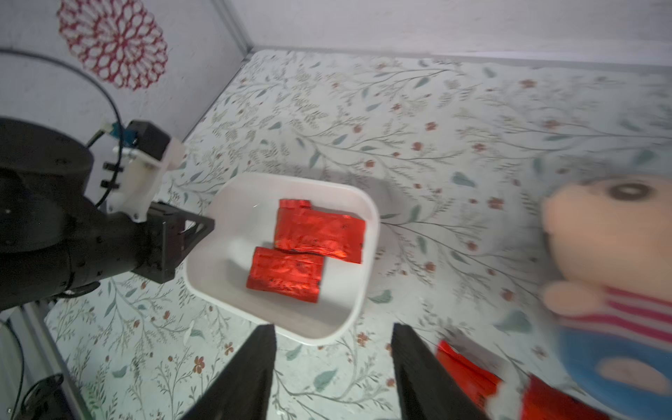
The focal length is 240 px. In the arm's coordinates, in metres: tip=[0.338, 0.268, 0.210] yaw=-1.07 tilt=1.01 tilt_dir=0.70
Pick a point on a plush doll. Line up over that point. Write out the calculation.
Plush doll: pixel (607, 217)
Going straight down, the gripper lands at: (387, 346)
Offset right in the picture ≈ 0.181 m
Offset up in the picture ≈ 0.079 m
Picture right, in the arm's axes = (cos(yaw), sin(yaw)) = (cos(-1.07), sin(-1.07)) = (0.480, -0.877)
Picture up, in the arm's axes = (-sin(yaw), cos(yaw)) = (0.877, 0.480)
Move = offset right * picture right + offset up * picture up = 0.181 * (0.480, -0.877) + 0.079 * (0.877, 0.480) = (0.156, -0.121) m
Target = tip + move = (0.338, 0.268) + (0.156, -0.121) = (0.494, 0.147) m
Length of the move = sqrt(0.156^2 + (-0.121)^2) = 0.197 m
Lined up already (within 0.02 m)? 0.197 >= 0.02, so no
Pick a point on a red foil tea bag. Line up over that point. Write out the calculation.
Red foil tea bag: pixel (283, 273)
Going straight down, the gripper lands at: (387, 346)
Offset right in the picture ≈ -0.124 m
Offset up in the picture ≈ 0.078 m
Picture right, in the arm's axes = (cos(yaw), sin(yaw)) = (cos(-1.07), sin(-1.07)) = (0.480, -0.877)
Picture up, in the arm's axes = (-sin(yaw), cos(yaw)) = (0.877, 0.480)
Move = offset right * picture right + offset up * picture up = -0.124 * (0.480, -0.877) + 0.078 * (0.877, 0.480) = (0.009, 0.146) m
Target = tip + move = (0.338, 0.268) + (0.009, 0.146) = (0.347, 0.414) m
Length of the move = sqrt(0.009^2 + 0.146^2) = 0.146 m
Lined up already (within 0.02 m)? 0.146 >= 0.02, so no
